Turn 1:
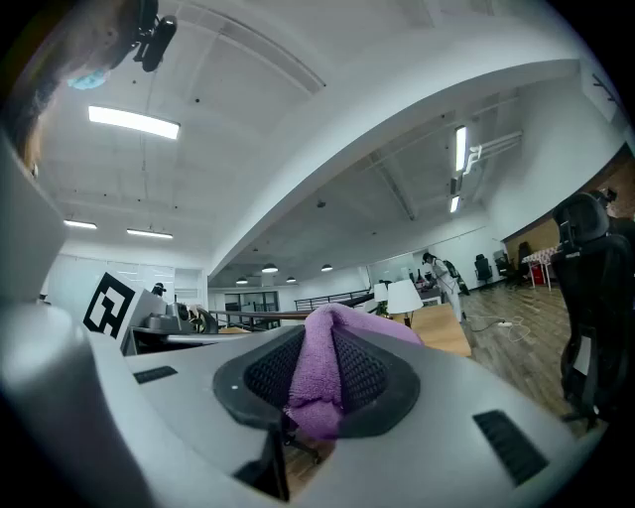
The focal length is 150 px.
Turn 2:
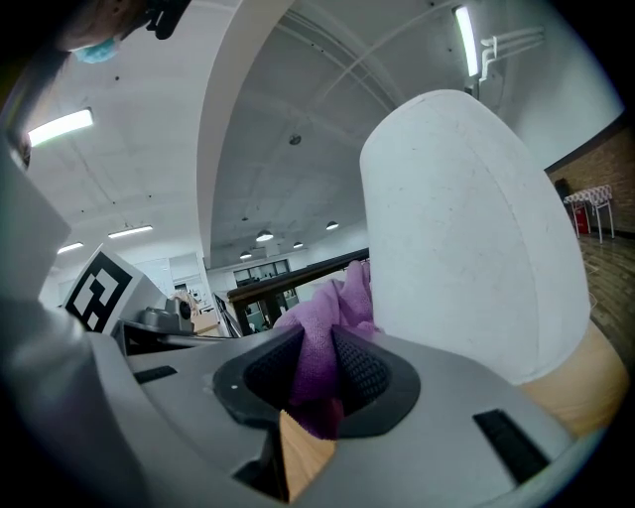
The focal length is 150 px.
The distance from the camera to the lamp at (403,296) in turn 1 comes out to 77 cm.
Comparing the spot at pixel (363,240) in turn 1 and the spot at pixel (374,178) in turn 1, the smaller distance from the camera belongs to the spot at pixel (374,178) in turn 1.
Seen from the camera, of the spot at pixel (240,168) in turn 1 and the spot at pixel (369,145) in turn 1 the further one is the spot at pixel (240,168) in turn 1.
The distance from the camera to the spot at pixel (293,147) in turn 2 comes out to 300 cm.
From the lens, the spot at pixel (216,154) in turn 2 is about 104 cm away.
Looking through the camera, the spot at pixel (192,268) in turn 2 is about 506 cm away.
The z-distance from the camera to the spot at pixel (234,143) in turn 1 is 206 cm.
